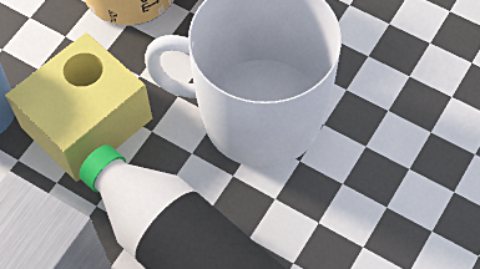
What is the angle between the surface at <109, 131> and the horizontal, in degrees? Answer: around 90 deg
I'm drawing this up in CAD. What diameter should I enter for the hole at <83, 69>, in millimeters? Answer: around 27 mm
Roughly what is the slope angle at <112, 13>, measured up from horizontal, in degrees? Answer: around 90 deg
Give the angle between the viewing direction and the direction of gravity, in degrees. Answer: around 29 deg
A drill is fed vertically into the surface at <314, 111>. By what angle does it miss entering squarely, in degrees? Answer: around 88 deg
